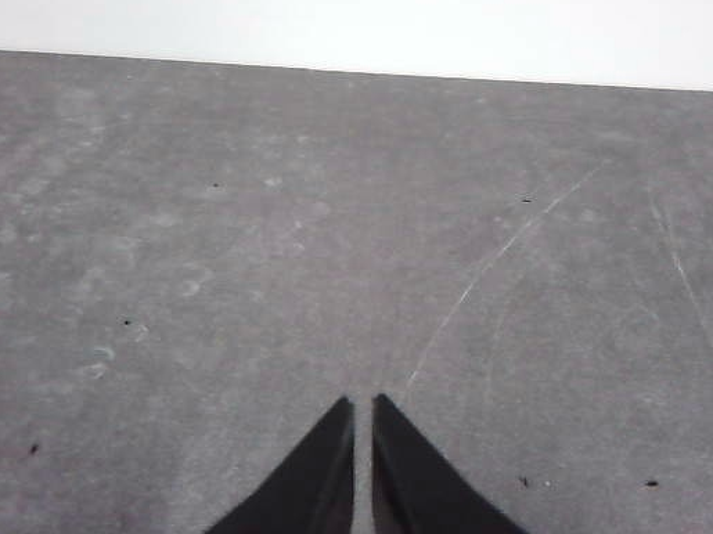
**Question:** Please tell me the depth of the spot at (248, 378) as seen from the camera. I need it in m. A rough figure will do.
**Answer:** It's about 0.29 metres away.

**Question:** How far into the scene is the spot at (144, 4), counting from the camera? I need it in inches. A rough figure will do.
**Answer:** 25 inches.

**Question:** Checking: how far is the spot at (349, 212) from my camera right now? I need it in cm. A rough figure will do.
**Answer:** 43 centimetres, roughly.

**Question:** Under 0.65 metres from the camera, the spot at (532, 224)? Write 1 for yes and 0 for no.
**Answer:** 1

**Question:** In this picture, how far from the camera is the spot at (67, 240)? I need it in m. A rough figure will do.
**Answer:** Close to 0.38 metres.

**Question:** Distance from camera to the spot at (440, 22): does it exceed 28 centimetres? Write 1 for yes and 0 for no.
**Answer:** 1

